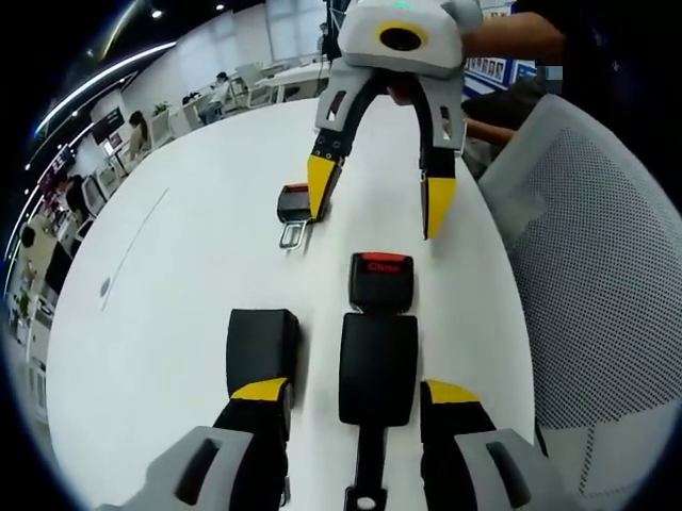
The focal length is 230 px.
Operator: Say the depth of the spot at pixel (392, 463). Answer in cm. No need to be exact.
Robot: Roughly 12 centimetres.
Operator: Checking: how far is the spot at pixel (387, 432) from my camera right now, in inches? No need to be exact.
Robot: Roughly 5 inches.
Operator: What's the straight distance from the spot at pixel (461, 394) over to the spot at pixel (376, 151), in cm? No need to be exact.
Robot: Roughly 33 centimetres.
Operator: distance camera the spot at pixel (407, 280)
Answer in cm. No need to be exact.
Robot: Roughly 17 centimetres.
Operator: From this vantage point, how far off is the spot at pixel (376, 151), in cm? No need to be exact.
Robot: Roughly 31 centimetres.
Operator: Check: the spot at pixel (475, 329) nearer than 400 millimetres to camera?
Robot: Yes.
